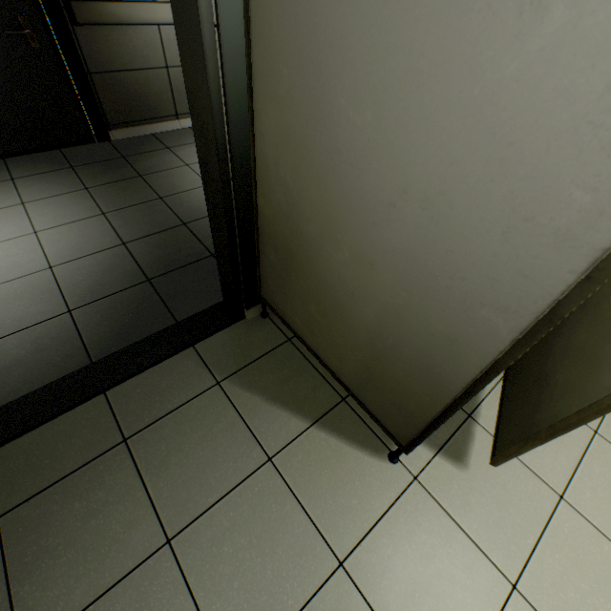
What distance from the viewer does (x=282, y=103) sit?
1.01 meters

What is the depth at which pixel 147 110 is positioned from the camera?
3656 mm

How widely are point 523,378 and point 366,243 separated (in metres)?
1.11

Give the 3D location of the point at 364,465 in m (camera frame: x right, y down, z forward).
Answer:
(0.29, 0.78, 1.50)

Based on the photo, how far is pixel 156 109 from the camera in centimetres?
371

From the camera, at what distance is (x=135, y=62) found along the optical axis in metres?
3.32

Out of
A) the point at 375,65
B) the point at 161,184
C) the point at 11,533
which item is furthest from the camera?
the point at 161,184

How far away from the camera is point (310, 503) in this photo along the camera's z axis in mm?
1372

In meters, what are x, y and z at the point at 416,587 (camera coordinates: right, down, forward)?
(0.44, 1.12, 1.21)

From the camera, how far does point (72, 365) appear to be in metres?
1.71

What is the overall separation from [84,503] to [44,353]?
0.91m

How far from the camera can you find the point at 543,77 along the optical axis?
503 mm

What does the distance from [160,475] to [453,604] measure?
1315mm

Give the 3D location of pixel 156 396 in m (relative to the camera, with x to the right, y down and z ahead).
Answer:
(-0.80, 0.49, 1.63)

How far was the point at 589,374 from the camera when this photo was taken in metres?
1.03

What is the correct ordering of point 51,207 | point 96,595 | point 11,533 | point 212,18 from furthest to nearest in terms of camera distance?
point 51,207
point 11,533
point 96,595
point 212,18

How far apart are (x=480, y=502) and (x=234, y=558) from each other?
1.13 metres

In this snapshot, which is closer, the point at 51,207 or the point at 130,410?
the point at 130,410

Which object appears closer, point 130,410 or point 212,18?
point 212,18

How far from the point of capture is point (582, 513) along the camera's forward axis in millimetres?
1436

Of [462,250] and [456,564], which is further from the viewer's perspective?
[456,564]

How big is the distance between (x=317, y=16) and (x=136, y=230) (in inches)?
89.9

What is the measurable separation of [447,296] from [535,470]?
1354mm
